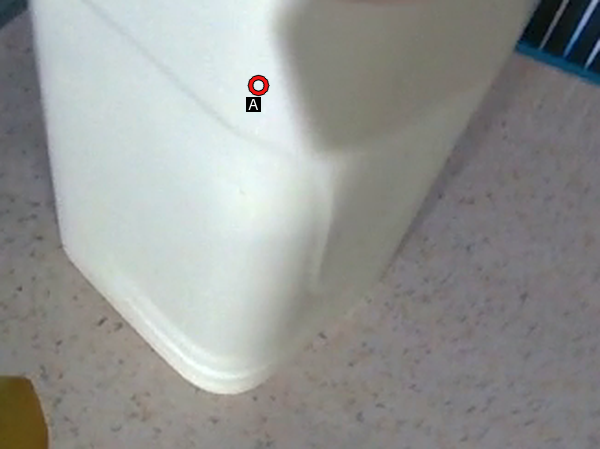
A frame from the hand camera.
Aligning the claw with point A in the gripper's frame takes 3 cm to the left and 1 cm up.
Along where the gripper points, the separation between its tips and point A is 9 cm.
